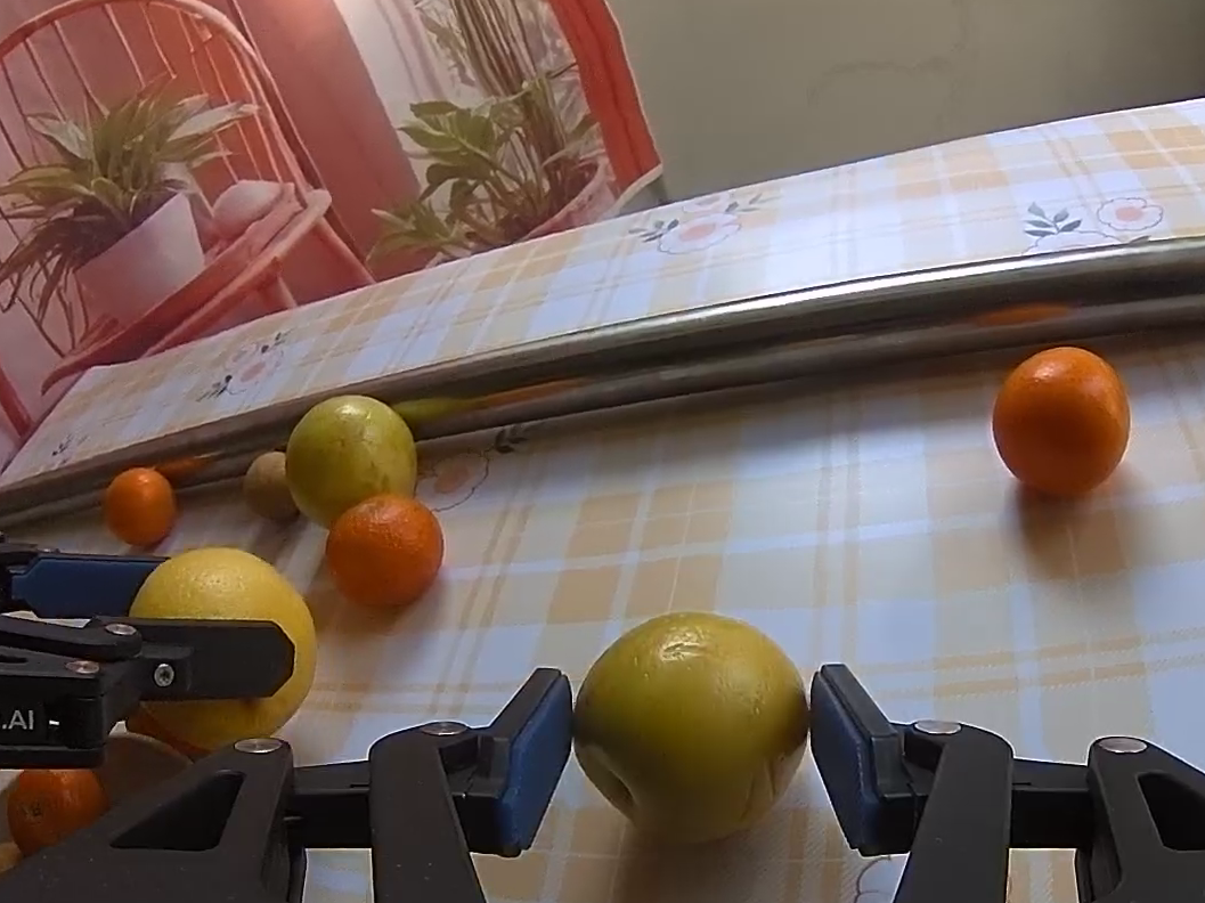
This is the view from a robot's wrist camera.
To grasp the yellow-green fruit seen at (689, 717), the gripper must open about 3.9 centimeters.
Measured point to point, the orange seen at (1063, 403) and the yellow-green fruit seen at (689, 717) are 12.1 centimeters apart.
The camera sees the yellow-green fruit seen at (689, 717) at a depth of 13.0 centimeters.
